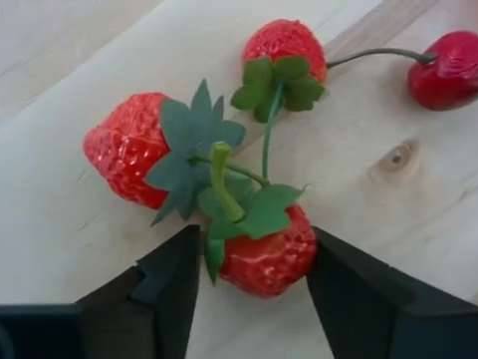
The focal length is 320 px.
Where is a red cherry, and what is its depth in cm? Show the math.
Position in the image: (454, 69)
Endpoints: (429, 47), (473, 97)
Size in the image = sqrt((473 - 429)**2 + (97 - 47)**2) = 67 px
Physical size ~ 2.1 cm
Distance from the camera = focal length * physical size / size in the image = 320 * 2.1 / 67 = 10.0 cm
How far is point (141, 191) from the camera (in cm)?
8.7
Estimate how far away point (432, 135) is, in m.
0.12
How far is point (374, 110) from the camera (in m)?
0.12
